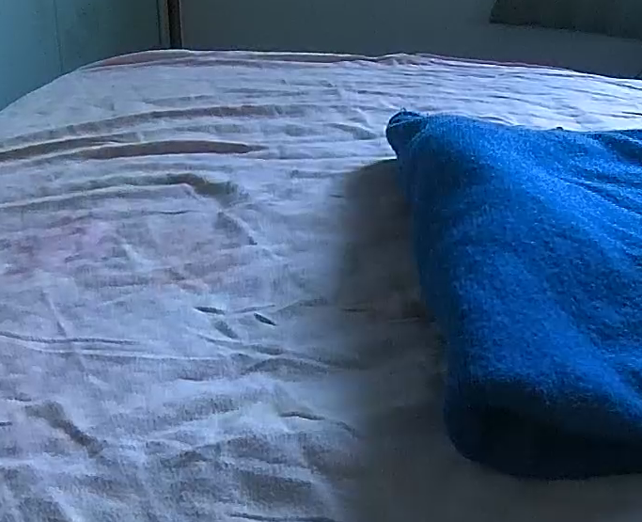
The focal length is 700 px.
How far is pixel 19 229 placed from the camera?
0.333 m

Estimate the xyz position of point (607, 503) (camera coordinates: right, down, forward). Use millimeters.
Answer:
(70, 57, 153)

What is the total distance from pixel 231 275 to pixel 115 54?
128.3 cm

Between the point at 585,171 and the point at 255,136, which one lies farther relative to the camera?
the point at 255,136

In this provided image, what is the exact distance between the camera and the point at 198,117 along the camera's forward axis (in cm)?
51.8

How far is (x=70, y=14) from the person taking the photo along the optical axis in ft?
3.967

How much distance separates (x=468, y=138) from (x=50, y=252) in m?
0.189

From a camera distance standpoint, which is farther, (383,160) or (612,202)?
(383,160)

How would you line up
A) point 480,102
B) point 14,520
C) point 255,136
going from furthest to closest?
point 480,102 → point 255,136 → point 14,520

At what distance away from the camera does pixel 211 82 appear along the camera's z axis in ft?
2.138

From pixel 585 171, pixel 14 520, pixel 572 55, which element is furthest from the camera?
pixel 572 55

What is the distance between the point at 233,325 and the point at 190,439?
0.200ft

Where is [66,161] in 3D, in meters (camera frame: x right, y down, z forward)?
(-0.164, -0.070, 0.432)

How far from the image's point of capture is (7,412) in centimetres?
19.7

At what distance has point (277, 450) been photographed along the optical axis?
0.586 feet

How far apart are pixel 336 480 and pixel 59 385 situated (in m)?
0.099

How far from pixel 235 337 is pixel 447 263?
2.92 inches

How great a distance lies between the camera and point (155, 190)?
0.369 m

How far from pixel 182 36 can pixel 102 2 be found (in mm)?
343

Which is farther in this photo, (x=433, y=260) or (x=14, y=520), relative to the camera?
(x=433, y=260)

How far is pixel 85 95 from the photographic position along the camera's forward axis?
25.07 inches

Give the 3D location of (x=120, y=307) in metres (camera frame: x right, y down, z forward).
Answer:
(-0.075, 0.015, 0.254)

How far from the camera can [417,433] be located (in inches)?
7.20
